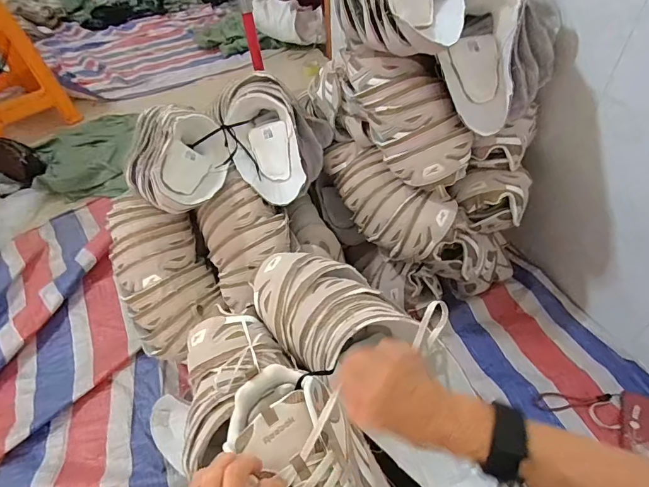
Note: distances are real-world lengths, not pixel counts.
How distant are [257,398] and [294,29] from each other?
1.990m

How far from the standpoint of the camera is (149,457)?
0.731 m

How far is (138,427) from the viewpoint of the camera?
0.771 m

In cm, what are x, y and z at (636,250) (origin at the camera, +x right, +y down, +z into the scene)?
(58.6, 1.4, 74.2)

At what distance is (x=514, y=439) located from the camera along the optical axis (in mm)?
299

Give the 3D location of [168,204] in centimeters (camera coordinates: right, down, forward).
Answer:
(-26.2, -6.6, 66.4)

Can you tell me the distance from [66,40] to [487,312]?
8.688 ft

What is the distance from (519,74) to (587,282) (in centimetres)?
49.1

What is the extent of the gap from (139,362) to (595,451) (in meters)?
0.854

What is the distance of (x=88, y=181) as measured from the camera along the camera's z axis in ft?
4.256

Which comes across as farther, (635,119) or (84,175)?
(84,175)

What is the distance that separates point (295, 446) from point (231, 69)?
1.925m

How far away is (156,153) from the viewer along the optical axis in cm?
72.4

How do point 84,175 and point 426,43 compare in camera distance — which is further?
point 84,175

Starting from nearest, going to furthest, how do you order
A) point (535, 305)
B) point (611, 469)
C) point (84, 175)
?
point (611, 469), point (535, 305), point (84, 175)

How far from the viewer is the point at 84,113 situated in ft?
5.860

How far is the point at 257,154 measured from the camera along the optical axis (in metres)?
0.850

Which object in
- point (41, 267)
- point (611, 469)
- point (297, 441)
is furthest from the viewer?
point (41, 267)

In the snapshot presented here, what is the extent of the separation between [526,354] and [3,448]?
3.421 ft

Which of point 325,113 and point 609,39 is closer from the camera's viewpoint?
point 609,39

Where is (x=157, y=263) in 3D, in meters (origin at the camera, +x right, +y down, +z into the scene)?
(-0.309, 0.037, 0.729)

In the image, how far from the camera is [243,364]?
1.730 feet

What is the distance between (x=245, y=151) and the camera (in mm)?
841
